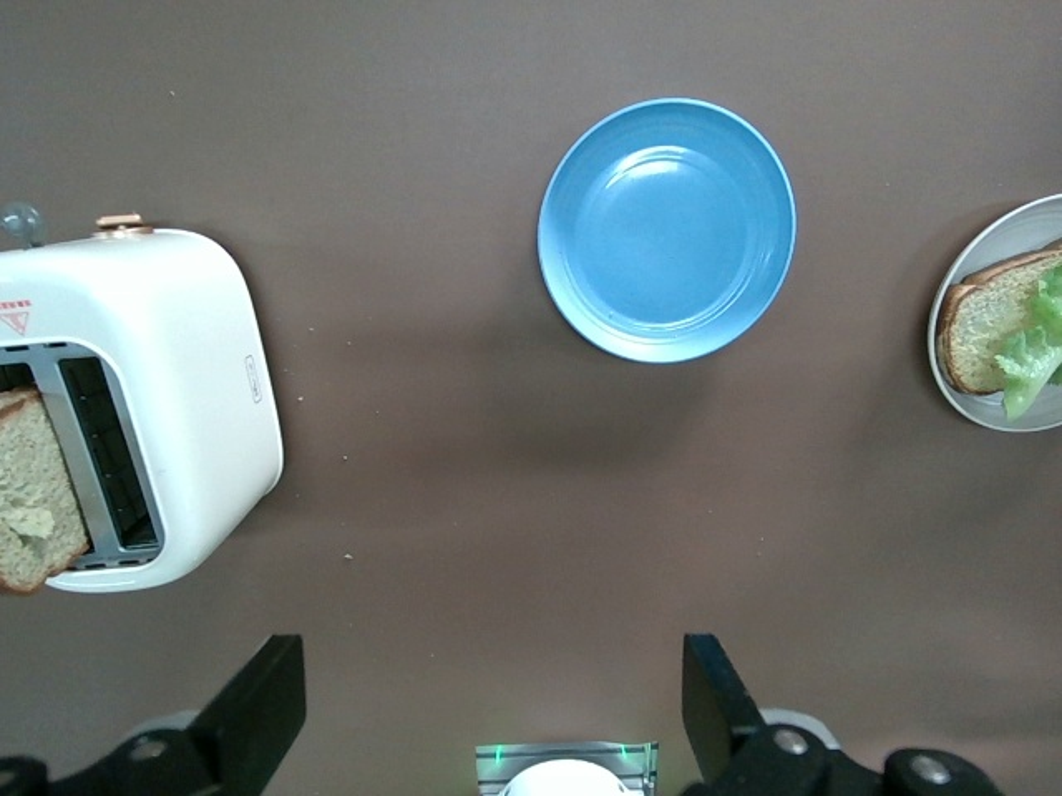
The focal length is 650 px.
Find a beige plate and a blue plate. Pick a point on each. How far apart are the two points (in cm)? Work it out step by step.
Beige plate: pixel (1009, 418), depth ≈ 55.3 cm
Blue plate: pixel (669, 229), depth ≈ 51.0 cm
Gap across the image ≈ 34.1 cm
Depth gap = 55.3 − 51.0 = 4.3 cm
Straight-line distance = √(gap across the image² + depth gap²) = √(34.1² + 4.3²) = 34.4 cm
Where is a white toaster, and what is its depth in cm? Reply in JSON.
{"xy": [165, 400], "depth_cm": 39.0}
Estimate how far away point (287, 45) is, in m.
0.466
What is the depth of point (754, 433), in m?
0.574
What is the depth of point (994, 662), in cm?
66.3
